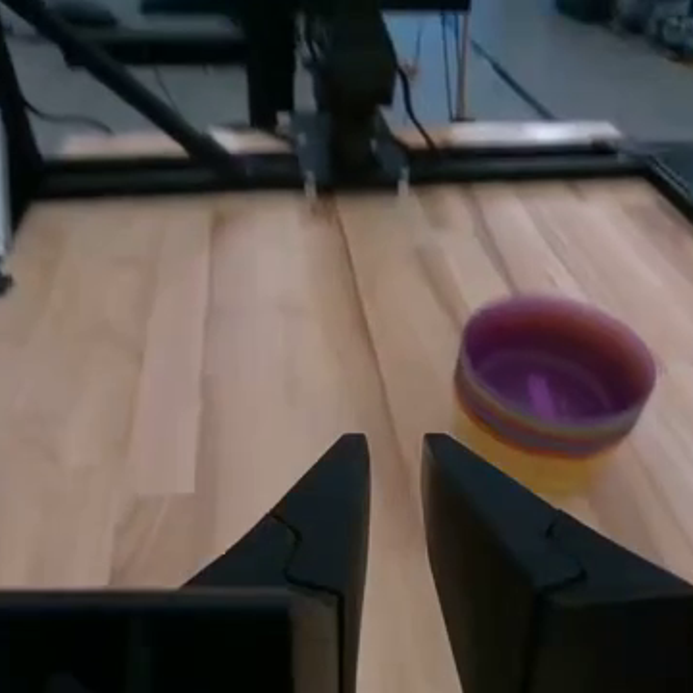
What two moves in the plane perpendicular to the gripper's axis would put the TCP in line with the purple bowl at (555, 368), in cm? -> Right: 13.9 cm and down: 11.2 cm.
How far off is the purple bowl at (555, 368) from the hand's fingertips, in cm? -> 36.3 cm.
